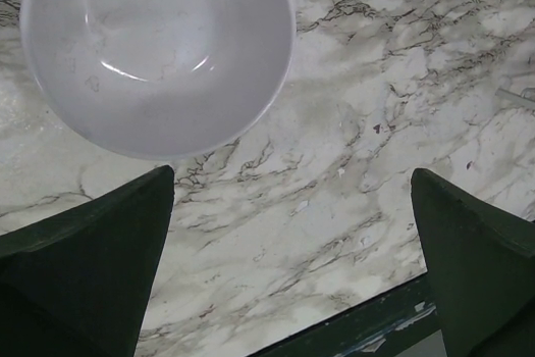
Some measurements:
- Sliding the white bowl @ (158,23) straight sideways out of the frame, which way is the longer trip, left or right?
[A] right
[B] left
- A
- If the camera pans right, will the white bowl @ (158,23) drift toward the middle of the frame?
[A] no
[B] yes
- A
